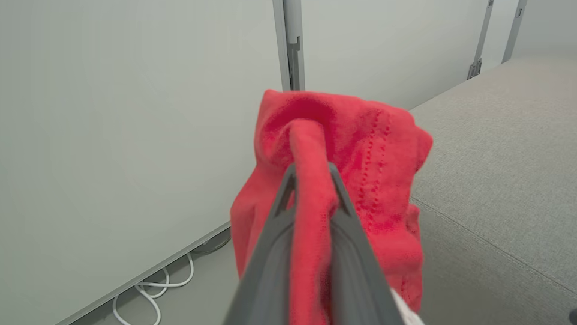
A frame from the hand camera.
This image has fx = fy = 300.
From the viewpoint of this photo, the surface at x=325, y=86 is 818mm away.
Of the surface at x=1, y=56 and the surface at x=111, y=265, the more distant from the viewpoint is the surface at x=111, y=265.
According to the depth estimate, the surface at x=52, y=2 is 428mm from the camera.
